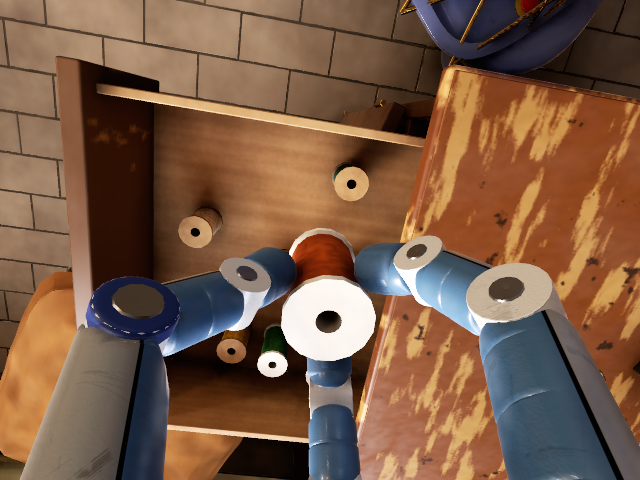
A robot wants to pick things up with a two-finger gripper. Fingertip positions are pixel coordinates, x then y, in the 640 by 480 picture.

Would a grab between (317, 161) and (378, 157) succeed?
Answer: No

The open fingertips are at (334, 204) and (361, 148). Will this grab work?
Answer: No

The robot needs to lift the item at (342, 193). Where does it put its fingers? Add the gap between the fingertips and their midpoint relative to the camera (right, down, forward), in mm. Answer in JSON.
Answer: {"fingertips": [[317, 183], [378, 171]], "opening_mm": 62, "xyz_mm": [28, -63, 344]}

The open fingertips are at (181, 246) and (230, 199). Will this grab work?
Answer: No

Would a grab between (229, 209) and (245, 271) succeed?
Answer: No

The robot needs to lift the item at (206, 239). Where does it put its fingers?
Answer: [[203, 256], [208, 188]]

